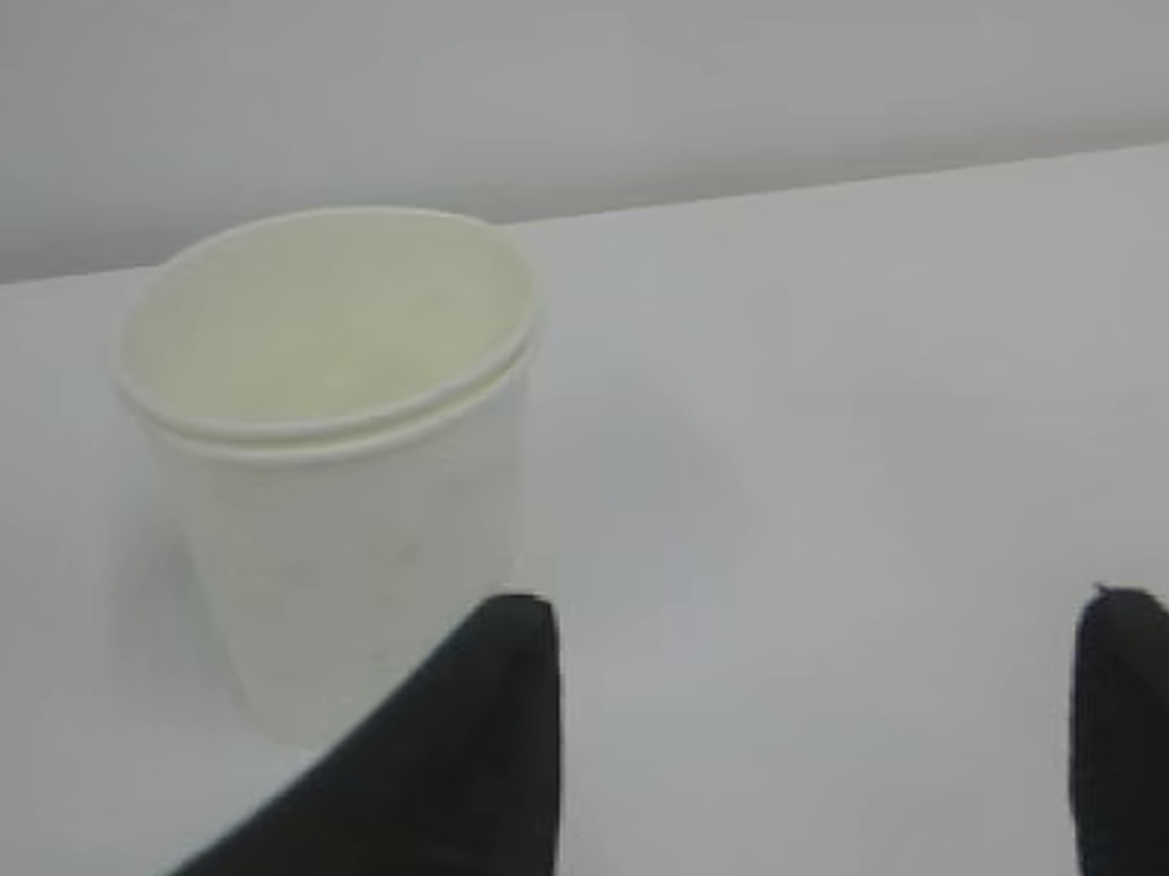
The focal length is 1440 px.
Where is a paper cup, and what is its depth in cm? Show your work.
Pixel: (329, 467)
Edge pixels: (179, 526), (525, 388)
Size in pixels = sqrt((525 - 179)**2 + (526 - 388)**2) = 373 px
Physical size ~ 6.4 cm
Distance = focal length * physical size / size in pixels = 1440 * 6.4 / 373 = 24.7 cm
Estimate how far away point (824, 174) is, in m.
0.533
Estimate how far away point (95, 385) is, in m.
0.384
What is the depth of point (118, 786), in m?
0.276
